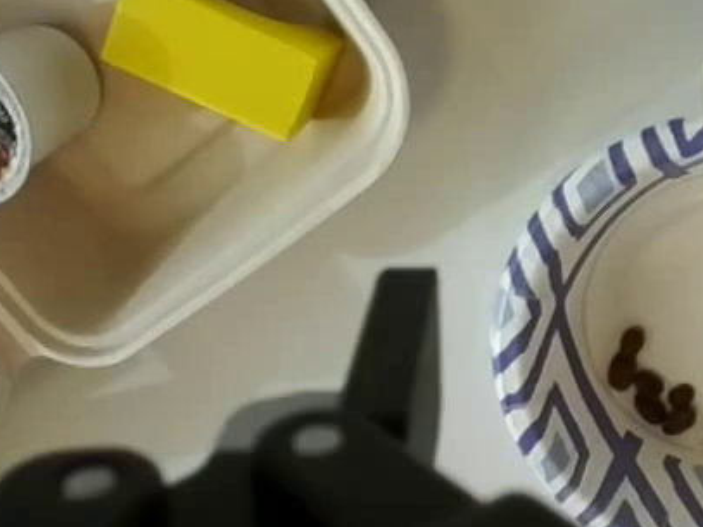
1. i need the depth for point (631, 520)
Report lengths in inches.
15.4
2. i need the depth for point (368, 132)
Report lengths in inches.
14.6
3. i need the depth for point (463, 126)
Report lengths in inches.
15.8
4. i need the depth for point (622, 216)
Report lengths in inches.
15.2
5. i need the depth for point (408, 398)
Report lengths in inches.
5.1
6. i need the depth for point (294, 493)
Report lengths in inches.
4.4
